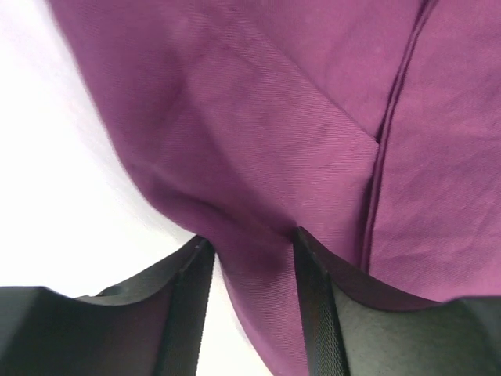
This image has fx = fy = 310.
Right now, the purple fabric located at (243, 107) is 0.060 m from the gripper tips.
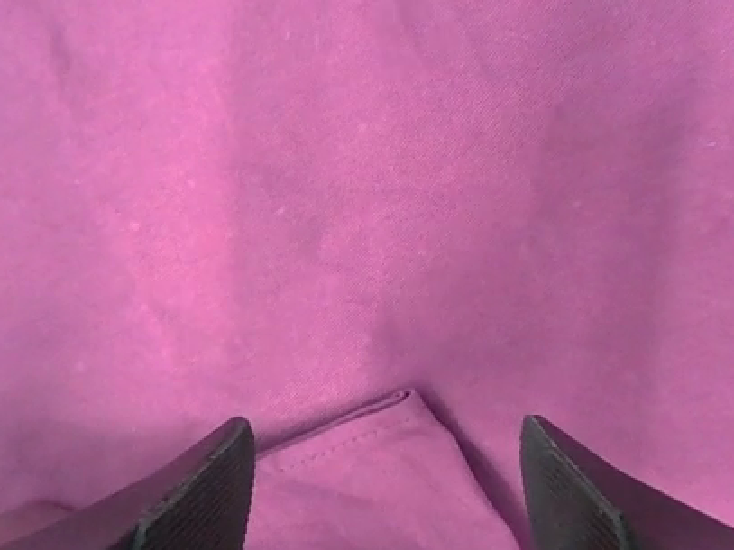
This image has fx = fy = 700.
Right now, the purple fabric located at (623, 172) is 0.082 m from the gripper tips.
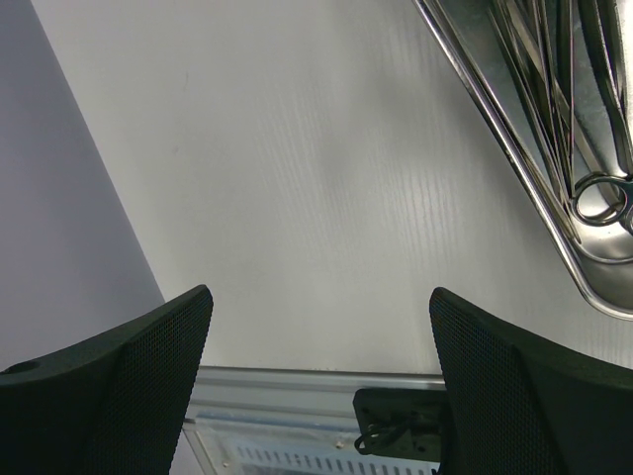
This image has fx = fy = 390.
Right now, the shiny steel tray located at (596, 257) is 0.170 m from the gripper tips.
